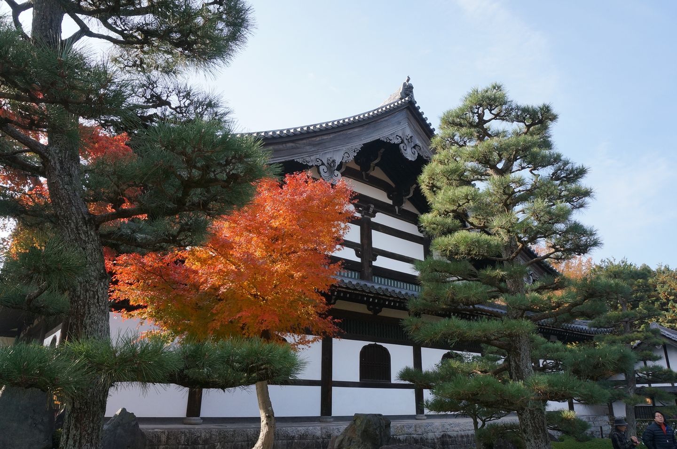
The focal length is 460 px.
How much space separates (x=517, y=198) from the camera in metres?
8.48

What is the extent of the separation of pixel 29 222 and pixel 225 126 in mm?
3154

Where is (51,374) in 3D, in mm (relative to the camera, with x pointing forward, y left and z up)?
(2889, 1807, -947)

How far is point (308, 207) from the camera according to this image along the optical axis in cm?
783

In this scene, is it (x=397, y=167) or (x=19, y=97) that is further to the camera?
(x=397, y=167)

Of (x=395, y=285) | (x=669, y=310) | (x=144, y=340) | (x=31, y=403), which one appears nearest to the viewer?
(x=144, y=340)

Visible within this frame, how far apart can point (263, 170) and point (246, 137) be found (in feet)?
1.08

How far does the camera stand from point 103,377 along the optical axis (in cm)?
319

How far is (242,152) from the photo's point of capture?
385 cm

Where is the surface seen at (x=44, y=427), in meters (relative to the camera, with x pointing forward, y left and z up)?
(6.45, 4.13, -2.85)

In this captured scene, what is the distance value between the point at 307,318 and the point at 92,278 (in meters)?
4.22

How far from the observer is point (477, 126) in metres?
9.65

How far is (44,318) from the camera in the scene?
1302 centimetres

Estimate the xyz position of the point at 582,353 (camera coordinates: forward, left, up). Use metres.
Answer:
(7.58, -4.03, -2.13)

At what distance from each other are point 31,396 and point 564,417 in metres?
9.39

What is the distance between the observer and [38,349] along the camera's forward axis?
115 inches

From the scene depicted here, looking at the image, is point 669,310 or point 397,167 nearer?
point 397,167

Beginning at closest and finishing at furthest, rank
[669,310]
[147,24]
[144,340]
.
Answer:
[144,340], [147,24], [669,310]

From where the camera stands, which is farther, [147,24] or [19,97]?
[147,24]

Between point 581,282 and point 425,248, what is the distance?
6956 mm

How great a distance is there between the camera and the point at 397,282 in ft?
43.1

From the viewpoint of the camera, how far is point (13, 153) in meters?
4.36

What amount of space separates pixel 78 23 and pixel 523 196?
24.0 ft
